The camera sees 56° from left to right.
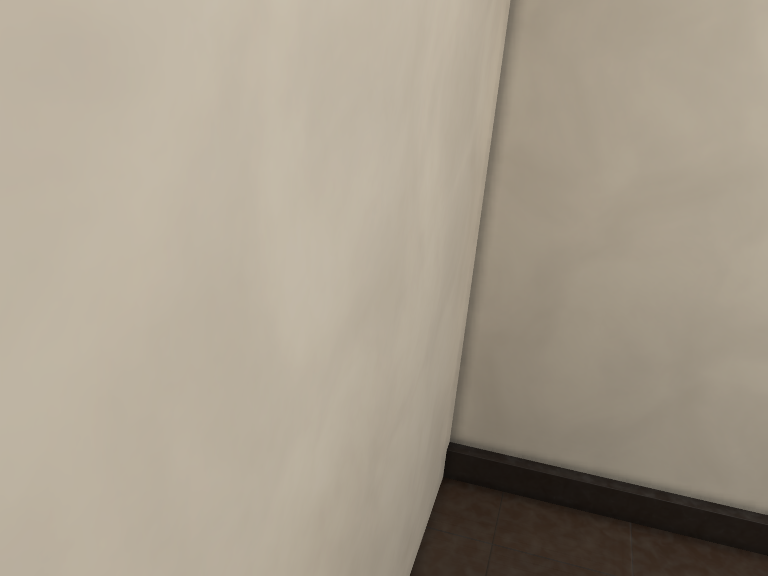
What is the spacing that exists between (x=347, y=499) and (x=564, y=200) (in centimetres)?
122.0

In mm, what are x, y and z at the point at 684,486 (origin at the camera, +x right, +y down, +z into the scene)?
(921, 608, 2229)

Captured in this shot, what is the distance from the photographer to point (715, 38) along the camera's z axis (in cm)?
176.8

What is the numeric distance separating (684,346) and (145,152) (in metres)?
1.95

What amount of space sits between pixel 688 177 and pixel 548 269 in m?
0.44

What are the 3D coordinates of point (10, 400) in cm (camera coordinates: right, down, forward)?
(-17.5, 5.3, 34.1)

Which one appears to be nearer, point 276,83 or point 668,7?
point 276,83

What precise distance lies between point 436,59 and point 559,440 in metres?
1.51

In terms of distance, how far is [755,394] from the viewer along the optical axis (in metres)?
2.06

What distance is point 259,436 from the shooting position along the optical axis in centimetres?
67.0

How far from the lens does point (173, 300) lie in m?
0.47

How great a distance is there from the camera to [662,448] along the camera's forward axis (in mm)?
2202

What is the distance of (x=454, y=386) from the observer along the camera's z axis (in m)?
2.24

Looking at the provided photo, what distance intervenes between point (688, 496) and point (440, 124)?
1591mm

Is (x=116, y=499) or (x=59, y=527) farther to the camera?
(x=116, y=499)

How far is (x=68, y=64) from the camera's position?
33.8 cm

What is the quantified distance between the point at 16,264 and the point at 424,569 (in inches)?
74.51

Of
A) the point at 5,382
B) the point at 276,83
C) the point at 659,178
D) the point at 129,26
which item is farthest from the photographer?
the point at 659,178

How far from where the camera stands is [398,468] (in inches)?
58.27

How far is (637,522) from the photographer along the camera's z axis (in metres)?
2.26

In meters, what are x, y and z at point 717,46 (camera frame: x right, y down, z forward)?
(0.813, -0.588, 1.773)

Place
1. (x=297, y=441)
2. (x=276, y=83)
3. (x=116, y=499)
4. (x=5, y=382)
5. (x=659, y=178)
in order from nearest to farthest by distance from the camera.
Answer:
(x=5, y=382) → (x=116, y=499) → (x=276, y=83) → (x=297, y=441) → (x=659, y=178)

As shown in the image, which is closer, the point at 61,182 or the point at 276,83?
the point at 61,182
